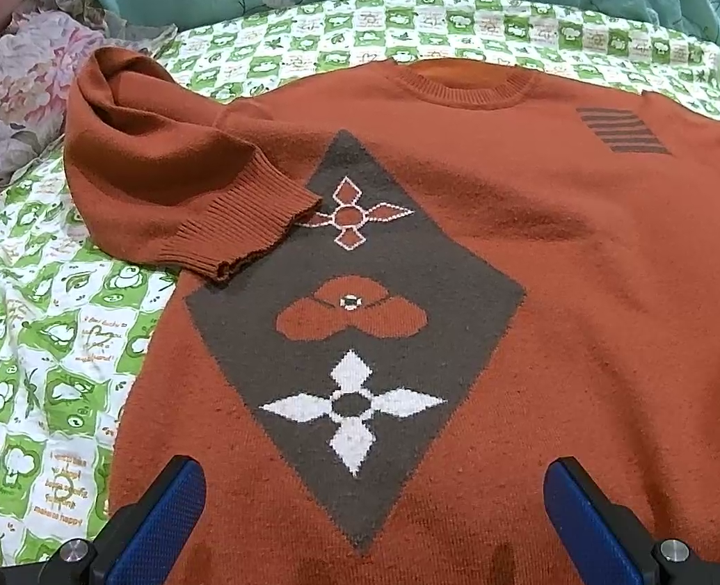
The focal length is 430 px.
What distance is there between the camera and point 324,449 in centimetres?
15.6

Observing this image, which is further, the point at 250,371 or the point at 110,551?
the point at 250,371

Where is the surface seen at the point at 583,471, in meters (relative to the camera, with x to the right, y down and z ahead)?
(0.059, 0.046, 0.096)

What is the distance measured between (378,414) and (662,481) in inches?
4.89

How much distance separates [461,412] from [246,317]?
4.41 inches

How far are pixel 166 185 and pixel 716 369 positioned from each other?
0.351 meters

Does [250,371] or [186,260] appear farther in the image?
[186,260]

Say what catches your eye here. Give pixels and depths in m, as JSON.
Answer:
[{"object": "rust-orange knitted sweater", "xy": [557, 289], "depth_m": 0.211}]

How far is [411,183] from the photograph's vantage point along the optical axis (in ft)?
0.855

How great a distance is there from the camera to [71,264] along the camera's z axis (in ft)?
0.859

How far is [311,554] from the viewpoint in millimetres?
128

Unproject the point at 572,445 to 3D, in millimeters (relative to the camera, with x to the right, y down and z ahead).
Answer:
(86, 60, 150)

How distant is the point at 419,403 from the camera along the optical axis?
170mm

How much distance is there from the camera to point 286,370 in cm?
18.4

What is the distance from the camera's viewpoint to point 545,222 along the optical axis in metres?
0.245

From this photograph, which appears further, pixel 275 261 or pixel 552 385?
pixel 275 261

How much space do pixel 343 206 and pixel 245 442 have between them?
15.4cm

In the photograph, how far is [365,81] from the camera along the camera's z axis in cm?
39.8
